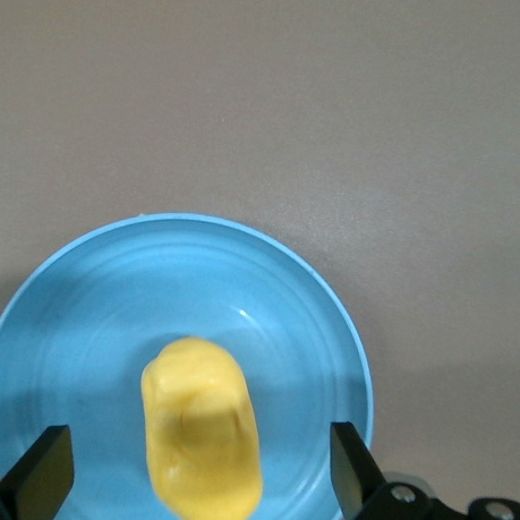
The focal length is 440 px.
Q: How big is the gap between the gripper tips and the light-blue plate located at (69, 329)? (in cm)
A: ~10 cm
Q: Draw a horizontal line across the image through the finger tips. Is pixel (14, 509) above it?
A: no
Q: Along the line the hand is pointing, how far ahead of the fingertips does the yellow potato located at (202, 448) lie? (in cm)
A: ~2 cm
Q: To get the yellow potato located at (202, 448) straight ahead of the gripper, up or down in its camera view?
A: down
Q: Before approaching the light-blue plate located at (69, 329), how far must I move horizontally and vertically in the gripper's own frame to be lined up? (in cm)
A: left by 7 cm, up by 2 cm
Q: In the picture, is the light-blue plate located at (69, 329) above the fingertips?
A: yes
